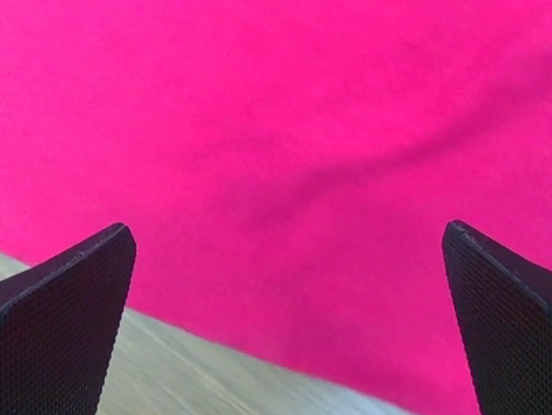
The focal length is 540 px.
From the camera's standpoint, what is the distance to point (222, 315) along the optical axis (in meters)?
0.282

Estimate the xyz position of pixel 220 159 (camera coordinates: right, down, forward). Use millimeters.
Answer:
(-28, -25, 278)

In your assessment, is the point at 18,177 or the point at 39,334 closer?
the point at 39,334

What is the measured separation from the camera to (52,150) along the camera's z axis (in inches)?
11.61

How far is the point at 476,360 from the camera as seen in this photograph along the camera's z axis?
12.3 cm

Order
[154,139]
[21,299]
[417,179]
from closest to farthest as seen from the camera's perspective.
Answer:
[21,299]
[417,179]
[154,139]

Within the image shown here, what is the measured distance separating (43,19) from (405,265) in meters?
0.232

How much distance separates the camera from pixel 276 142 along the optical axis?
10.75 inches

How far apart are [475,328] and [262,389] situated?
0.179m

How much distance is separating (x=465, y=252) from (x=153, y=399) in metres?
0.215

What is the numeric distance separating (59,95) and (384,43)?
0.175 m

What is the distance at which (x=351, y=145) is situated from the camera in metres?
0.267

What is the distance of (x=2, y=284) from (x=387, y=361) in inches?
7.98

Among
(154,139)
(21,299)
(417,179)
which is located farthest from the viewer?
(154,139)

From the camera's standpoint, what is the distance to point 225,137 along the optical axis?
0.910 ft

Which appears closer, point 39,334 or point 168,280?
point 39,334

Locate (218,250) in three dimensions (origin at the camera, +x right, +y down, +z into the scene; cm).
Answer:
(-2.9, 2.1, 28.1)

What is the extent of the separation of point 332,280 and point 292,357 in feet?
0.143

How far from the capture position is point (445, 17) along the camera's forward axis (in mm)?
254

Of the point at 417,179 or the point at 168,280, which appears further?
the point at 168,280

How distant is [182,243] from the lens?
0.932ft

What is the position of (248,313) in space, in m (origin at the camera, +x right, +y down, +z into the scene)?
(-0.014, 0.053, 0.279)

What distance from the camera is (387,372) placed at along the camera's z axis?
268mm
